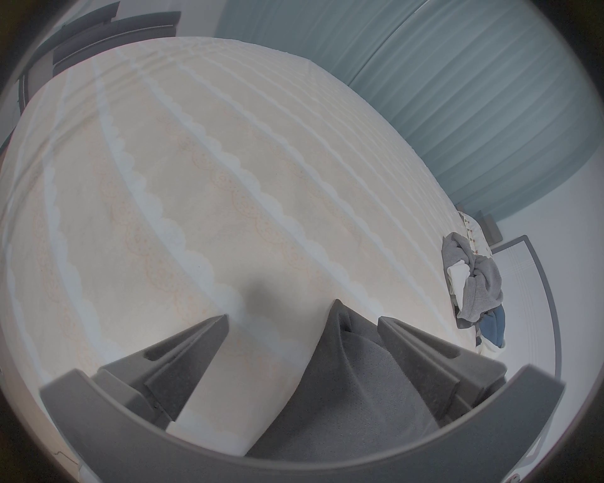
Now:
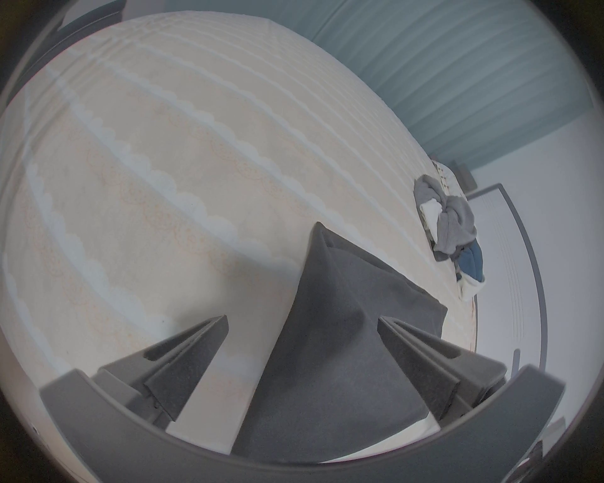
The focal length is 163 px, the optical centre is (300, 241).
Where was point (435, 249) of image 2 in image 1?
[459, 316]
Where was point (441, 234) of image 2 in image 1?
[467, 301]
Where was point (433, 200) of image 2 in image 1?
[461, 261]
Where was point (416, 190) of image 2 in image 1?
[444, 249]
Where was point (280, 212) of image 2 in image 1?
[298, 286]
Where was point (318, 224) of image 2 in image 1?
[337, 302]
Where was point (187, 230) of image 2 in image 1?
[189, 296]
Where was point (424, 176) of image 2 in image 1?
[453, 234]
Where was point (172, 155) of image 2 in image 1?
[187, 202]
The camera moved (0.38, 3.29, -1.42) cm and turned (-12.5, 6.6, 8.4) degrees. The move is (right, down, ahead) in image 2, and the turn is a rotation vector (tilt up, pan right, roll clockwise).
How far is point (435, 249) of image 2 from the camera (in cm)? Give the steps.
Same point in image 1: (459, 316)
Lens distortion: too large to triangulate
Depth by eye: about 31.3 cm
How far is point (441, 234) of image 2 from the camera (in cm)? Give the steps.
Same point in image 1: (467, 301)
Lens distortion: too large to triangulate
Depth by eye: about 29.6 cm
